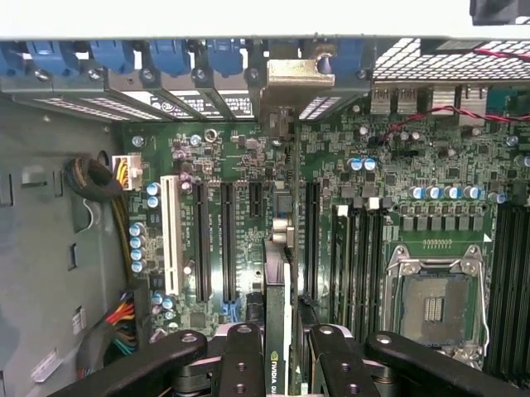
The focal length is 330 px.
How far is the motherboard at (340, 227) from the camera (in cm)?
24.8
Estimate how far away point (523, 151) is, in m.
0.236
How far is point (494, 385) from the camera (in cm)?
7.9
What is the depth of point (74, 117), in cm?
18.5
